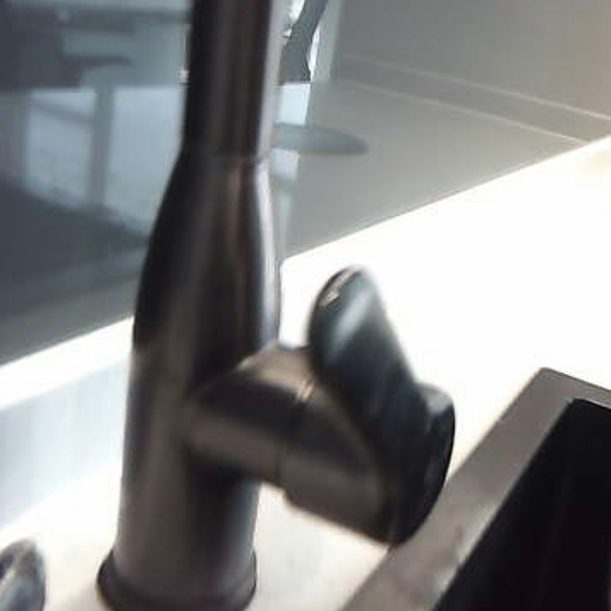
Along the approach direction, how far is the lever at pixel [375, 402] past the fingertips in metres? Roughly is fine.
Looks like 0.05 metres.
